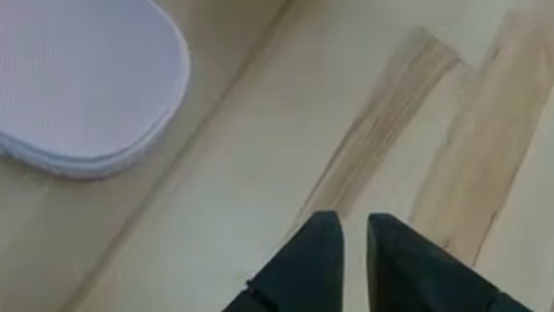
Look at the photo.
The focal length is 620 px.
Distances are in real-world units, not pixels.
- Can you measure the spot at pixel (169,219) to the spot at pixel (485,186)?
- ~14.7cm
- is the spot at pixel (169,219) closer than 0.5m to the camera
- yes
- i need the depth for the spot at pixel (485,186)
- ~28.9cm
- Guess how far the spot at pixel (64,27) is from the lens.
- ~24.4cm
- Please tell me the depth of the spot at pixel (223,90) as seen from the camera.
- ~26.1cm
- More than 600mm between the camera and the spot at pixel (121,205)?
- no
